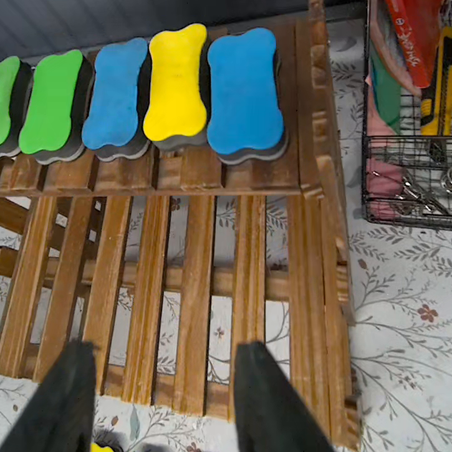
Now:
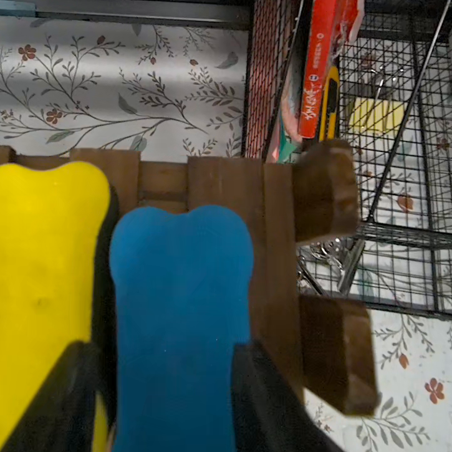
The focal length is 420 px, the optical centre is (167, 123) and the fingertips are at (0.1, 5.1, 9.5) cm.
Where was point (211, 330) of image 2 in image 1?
[253, 76]
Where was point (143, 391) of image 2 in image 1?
[223, 98]
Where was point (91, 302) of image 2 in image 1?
[199, 72]
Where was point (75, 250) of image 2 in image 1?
[192, 56]
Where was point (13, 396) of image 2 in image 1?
[168, 107]
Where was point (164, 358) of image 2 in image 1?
[233, 87]
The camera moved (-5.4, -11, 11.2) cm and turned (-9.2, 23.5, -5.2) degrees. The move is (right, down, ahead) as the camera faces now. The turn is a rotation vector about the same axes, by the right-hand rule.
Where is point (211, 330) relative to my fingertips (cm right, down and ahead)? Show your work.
Same point in image 1: (253, 76)
Lens distortion: small
Without the rotation = (253, 76) rotated by (9.2, -23.5, 5.2) degrees = (85, 5)
Parallax in y = 5 - 330 = -325 px
Pixels from centre = 5 - 123 = -118 px
Depth = (focal length × move down - pixels from centre × move ahead) / parallax = (420 × (-11) - (-118) × 11.2) / (-325) = (-4620 - (-1321.6)) / (-325) = -3298.4 / (-325) = 10.1 cm
Right of the camera ≈ 1.1 cm
Down from the camera ≈ 4.7 cm
Offset = (right, down, depth) - fingertips = (1.1, 4.7, 10.1) - (0.1, 5.1, 9.5) = (1.0, -0.4, 0.6) cm
If I closed now, would that point be between the fingertips? maybe
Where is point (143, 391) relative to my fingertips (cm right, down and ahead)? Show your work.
Same point in image 1: (223, 98)
Lens distortion: small
Without the rotation = (223, 98) rotated by (9.2, -23.5, 5.2) degrees = (52, 24)
Parallax in y = 24 - 391 = -367 px
Pixels from centre = 24 - 123 = -99 px
Depth = (focal length × move down - pixels from centre × move ahead) / parallax = (420 × (-11) - (-99) × 11.2) / (-367) = (-4620 - (-1108.8)) / (-367) = -3511.2 / (-367) = 9.6 cm
Right of the camera ≈ -0.6 cm
Down from the camera ≈ 5.7 cm
Offset = (right, down, depth) - fingertips = (-0.6, 5.7, 9.6) - (0.1, 5.1, 9.5) = (-0.7, 0.6, 0.1) cm
If I closed now, would that point be between the fingertips? yes
